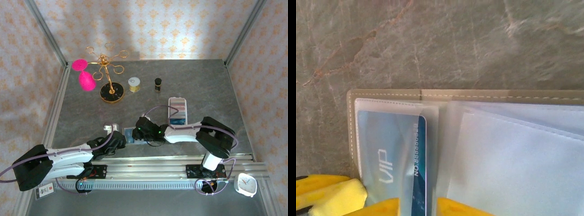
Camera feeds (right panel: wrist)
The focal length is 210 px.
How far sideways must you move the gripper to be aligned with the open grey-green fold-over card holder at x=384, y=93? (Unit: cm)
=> It's 2.2cm to the left.
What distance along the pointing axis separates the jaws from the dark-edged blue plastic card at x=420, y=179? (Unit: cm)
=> That'd be 2.0cm.
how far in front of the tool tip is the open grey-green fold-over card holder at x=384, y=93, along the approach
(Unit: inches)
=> 2.4in ahead.
